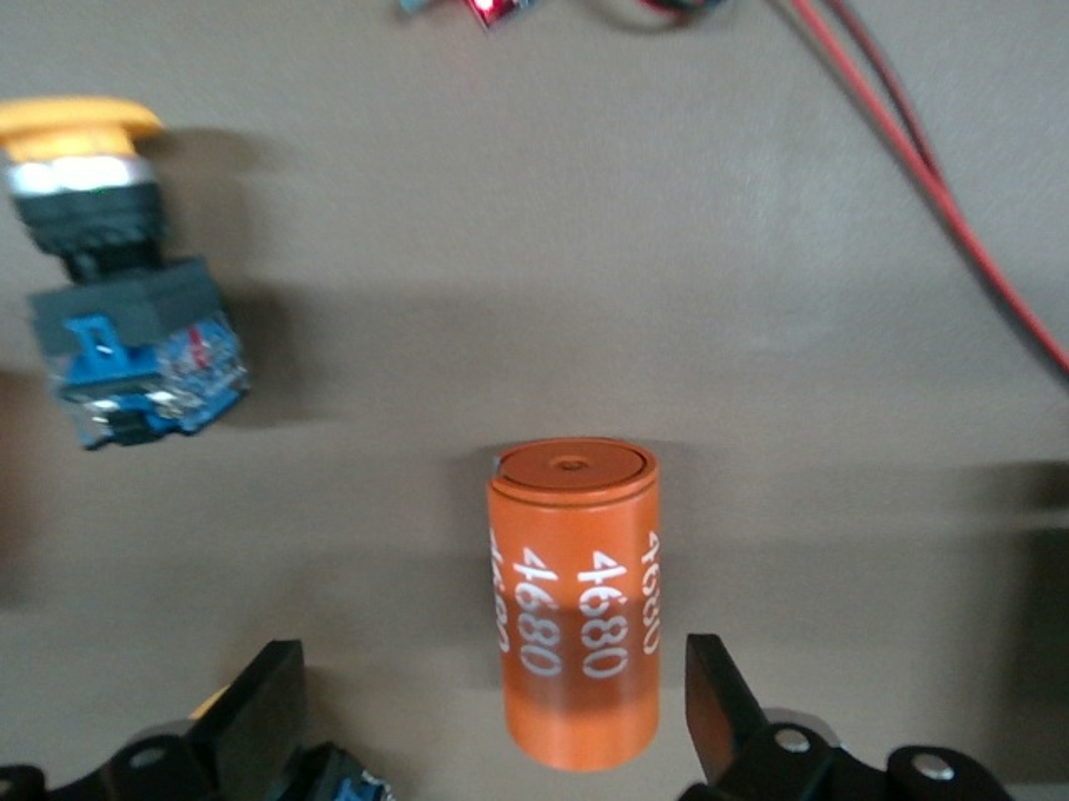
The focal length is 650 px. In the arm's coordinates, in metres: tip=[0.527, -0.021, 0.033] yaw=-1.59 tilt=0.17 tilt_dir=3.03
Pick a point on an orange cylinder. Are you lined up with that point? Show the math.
Orange cylinder: pixel (577, 616)
Spot straight below the gripper: (500, 643)
Offset right in the image: about 0.020 m
Offset up in the image: about 0.012 m
Image right, in the arm's axes = (cos(yaw), sin(yaw)) = (cos(-1.59), sin(-1.59)) = (-0.019, -1.000)
Image up, in the arm's axes = (-sin(yaw), cos(yaw)) = (1.000, -0.019)
Move = offset right * image right + offset up * image up = 0.020 * (-0.019, -1.000) + 0.012 * (1.000, -0.019) = (0.012, -0.020) m
Target = tip + move = (0.527, -0.021) + (0.012, -0.020) = (0.539, -0.041) m
Length of the move = sqrt(0.012^2 + (-0.020)^2) = 0.023 m
Lined up (within 0.02 m)? 0.023 >= 0.02, so no
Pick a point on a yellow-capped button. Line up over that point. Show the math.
Yellow-capped button: pixel (109, 267)
Spot straight below the gripper: (500, 643)
Offset right in the image: about -0.090 m
Offset up in the image: about 0.097 m
Image right, in the arm's axes = (cos(yaw), sin(yaw)) = (cos(-1.59), sin(-1.59)) = (-0.019, -1.000)
Image up, in the arm's axes = (-sin(yaw), cos(yaw)) = (1.000, -0.019)
Move = offset right * image right + offset up * image up = -0.090 * (-0.019, -1.000) + 0.097 * (1.000, -0.019) = (0.099, 0.088) m
Target = tip + move = (0.527, -0.021) + (0.099, 0.088) = (0.626, 0.067) m
Length of the move = sqrt(0.099^2 + 0.088^2) = 0.132 m
Lined up before moving (within 0.02 m)? 0.132 >= 0.02, so no
